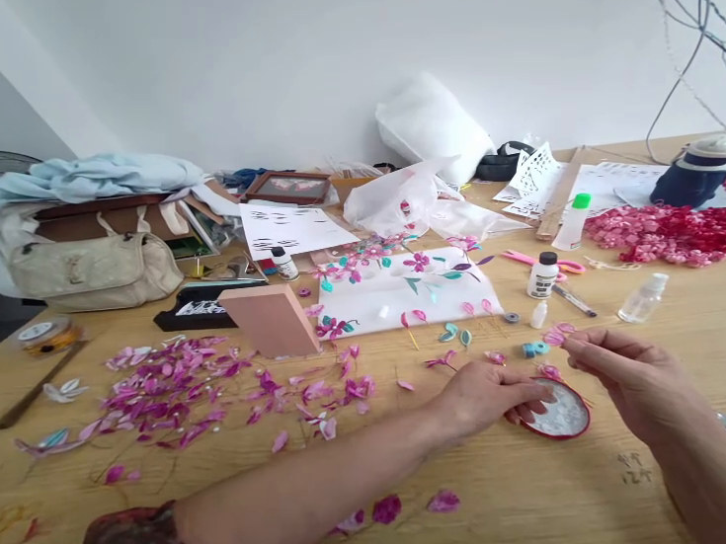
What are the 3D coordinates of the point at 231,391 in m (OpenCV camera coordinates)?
(-0.162, 0.195, 0.415)

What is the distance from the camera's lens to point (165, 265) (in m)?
0.617

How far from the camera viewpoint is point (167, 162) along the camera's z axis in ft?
1.983

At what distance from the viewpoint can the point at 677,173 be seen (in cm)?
54.9

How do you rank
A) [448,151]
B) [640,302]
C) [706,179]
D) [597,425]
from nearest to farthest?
[597,425]
[640,302]
[706,179]
[448,151]

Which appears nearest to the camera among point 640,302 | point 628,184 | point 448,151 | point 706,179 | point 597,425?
point 597,425

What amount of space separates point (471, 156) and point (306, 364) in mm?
878

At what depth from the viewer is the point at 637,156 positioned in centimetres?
90.0

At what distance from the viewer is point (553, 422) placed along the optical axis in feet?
1.038

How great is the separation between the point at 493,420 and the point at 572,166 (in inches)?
40.45

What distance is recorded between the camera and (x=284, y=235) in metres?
0.660

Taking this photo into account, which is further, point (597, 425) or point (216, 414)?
point (216, 414)

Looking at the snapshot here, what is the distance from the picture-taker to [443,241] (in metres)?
0.640

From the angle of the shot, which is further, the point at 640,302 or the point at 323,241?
the point at 323,241

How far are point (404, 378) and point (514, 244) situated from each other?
1.315ft

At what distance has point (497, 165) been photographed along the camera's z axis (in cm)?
87.9

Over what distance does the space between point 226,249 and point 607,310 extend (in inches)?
30.11

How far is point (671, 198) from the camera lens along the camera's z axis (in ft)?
1.867

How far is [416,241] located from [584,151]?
0.890m

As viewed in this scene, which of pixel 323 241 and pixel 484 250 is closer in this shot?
pixel 484 250

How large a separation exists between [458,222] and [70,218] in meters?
0.768

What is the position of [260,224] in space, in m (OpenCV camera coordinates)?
(-0.231, -0.145, 0.704)

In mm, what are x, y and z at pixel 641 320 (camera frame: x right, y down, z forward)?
(368, 84, 399)
